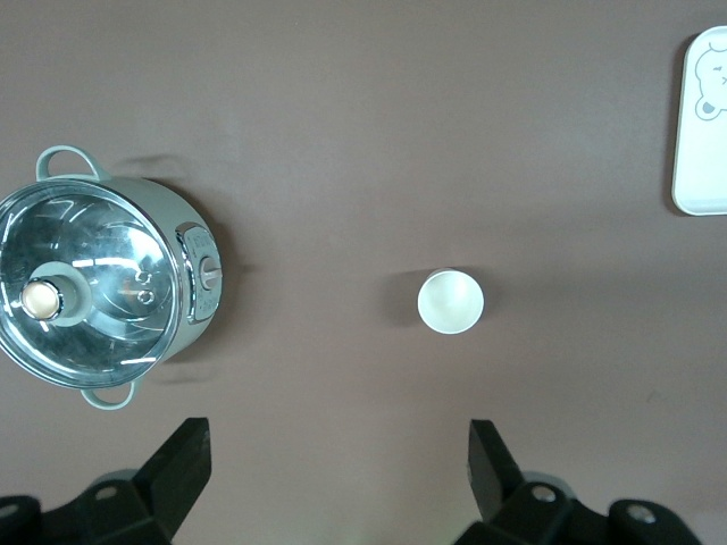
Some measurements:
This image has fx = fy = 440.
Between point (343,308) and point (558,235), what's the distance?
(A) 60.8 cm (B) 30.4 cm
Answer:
B
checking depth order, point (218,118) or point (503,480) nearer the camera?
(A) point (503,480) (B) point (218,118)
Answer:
A
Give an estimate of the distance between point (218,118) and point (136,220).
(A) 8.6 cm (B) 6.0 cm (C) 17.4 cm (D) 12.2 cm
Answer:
C
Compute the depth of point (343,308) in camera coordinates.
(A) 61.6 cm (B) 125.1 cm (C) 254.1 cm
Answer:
A
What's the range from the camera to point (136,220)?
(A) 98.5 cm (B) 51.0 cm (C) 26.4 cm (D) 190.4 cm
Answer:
B
